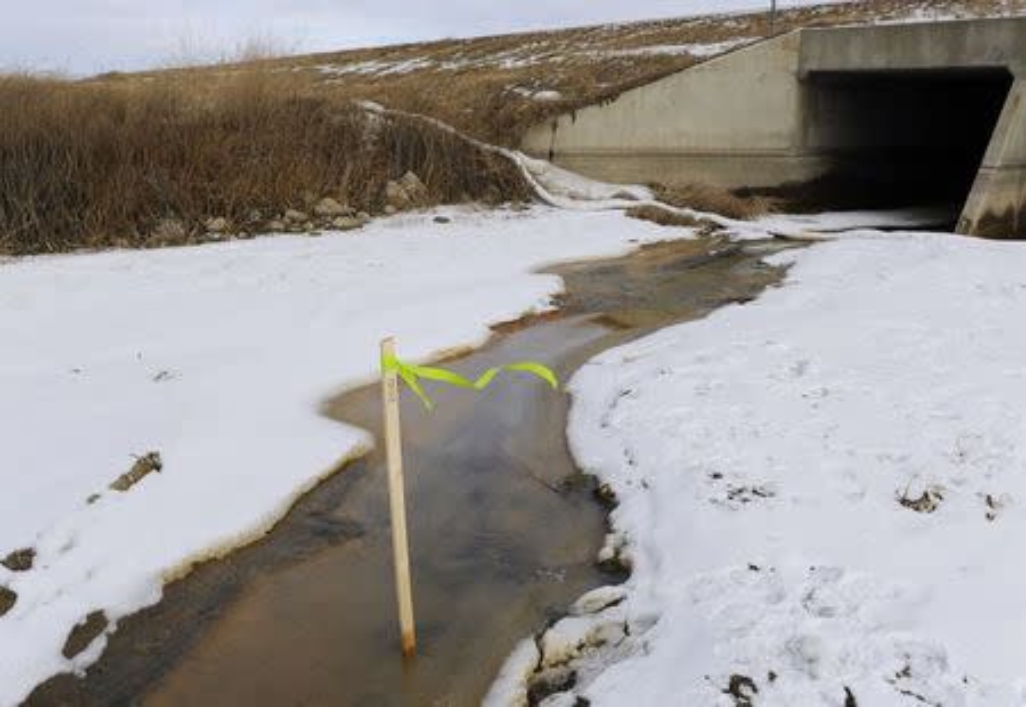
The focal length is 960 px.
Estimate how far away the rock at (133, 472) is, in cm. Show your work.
Endpoints: (108, 487), (161, 457)
True size ≈ 34.5 cm
Size in pixels = √((161 − 108)² + (487 − 457)²) = 61 px
Distance from the camera = focal length × true size / size in pixels = 960 × 34.5 / 61 = 543.0 cm
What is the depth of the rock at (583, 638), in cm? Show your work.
Endpoints: (541, 650), (623, 616)
True size ≈ 39.1 cm
Size in pixels = √((623 − 541)² + (650 − 616)²) = 89 px
Distance from the camera = focal length × true size / size in pixels = 960 × 39.1 / 89 = 421.8 cm
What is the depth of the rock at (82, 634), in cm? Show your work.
Endpoints: (62, 655), (105, 613)
True size ≈ 26.5 cm
Size in pixels = √((105 − 62)² + (655 − 613)²) = 60 px
Distance from the camera = focal length × true size / size in pixels = 960 × 26.5 / 60 = 424.0 cm
